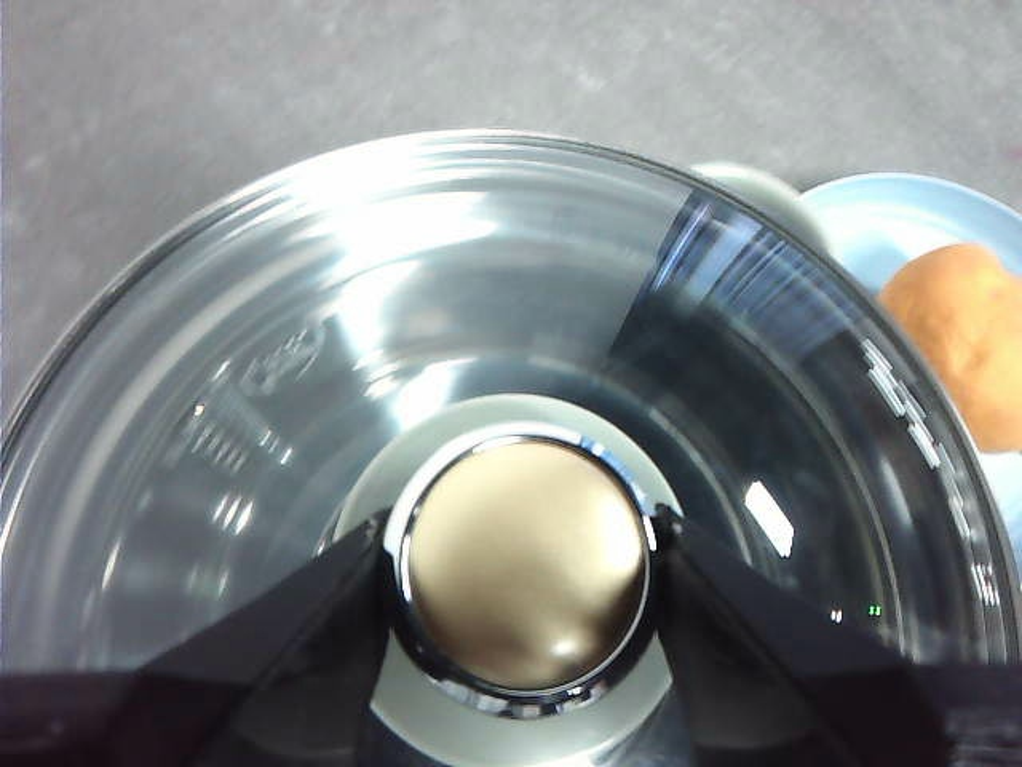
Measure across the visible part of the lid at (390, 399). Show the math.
Physical span ≈ 23.2 cm
Opposite edges: (25, 403), (943, 394)
Apparent span = √((943 - 25)² + (403 - 394)²) = 918 px
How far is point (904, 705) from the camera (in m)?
0.06
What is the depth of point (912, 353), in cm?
19.6
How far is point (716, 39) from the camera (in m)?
0.41
